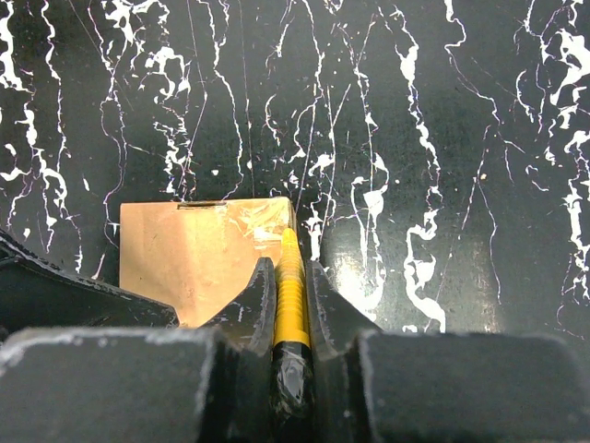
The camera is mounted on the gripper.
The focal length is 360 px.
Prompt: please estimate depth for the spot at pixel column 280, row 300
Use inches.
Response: 4.5 inches.

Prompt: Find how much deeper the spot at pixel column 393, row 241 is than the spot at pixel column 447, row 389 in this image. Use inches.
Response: 9.2 inches.

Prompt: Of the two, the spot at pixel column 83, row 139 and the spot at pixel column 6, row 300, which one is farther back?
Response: The spot at pixel column 83, row 139.

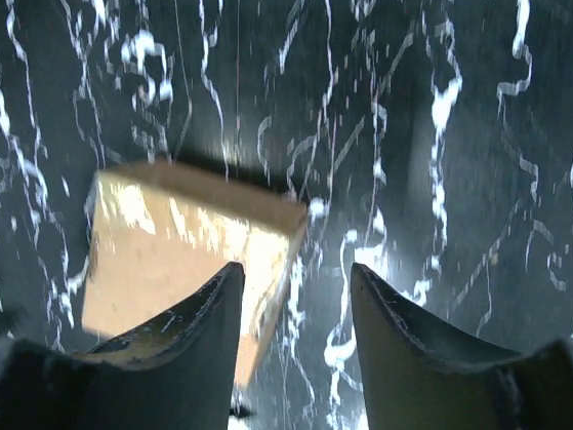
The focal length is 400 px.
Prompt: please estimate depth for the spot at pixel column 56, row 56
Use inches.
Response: 10.8 inches.

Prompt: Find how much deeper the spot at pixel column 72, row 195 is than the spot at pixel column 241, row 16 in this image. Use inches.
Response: 2.2 inches.

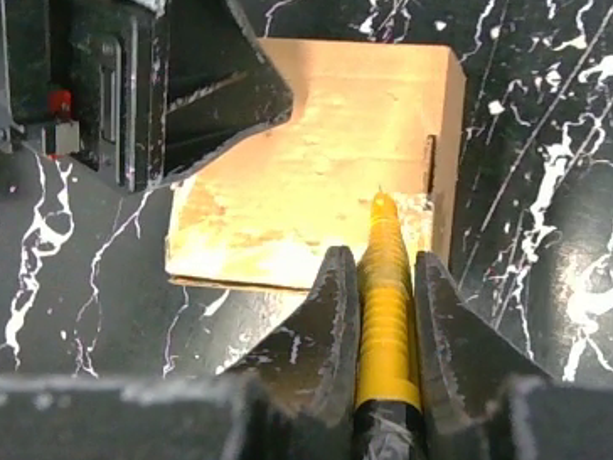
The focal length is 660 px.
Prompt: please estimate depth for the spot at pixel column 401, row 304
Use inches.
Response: 4.8 inches.

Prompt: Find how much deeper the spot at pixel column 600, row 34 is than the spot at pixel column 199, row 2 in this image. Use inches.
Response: 3.6 inches.

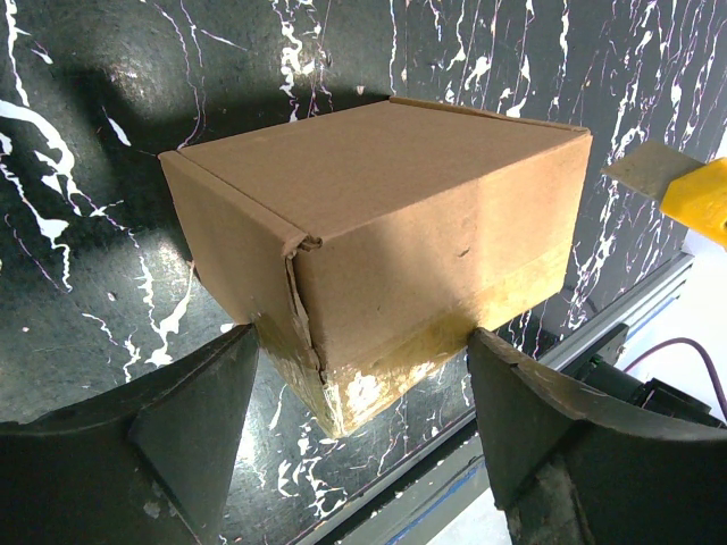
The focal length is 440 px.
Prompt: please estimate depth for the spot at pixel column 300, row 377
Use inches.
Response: 4.9 inches.

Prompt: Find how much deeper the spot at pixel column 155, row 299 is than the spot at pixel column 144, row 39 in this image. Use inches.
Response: 1.5 inches.

